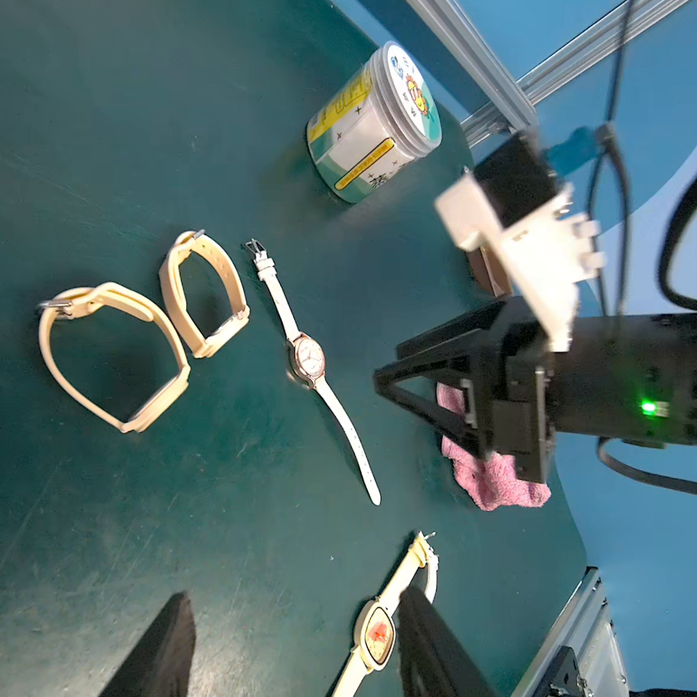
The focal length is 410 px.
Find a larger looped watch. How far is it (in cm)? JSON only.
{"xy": [158, 401], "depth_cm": 17.4}
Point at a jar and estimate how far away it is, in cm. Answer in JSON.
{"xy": [375, 128], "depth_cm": 31.4}
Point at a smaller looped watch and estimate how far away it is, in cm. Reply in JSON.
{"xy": [223, 336], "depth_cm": 21.4}
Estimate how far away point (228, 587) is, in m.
0.21
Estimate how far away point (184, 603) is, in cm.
8.8
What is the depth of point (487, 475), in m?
0.39
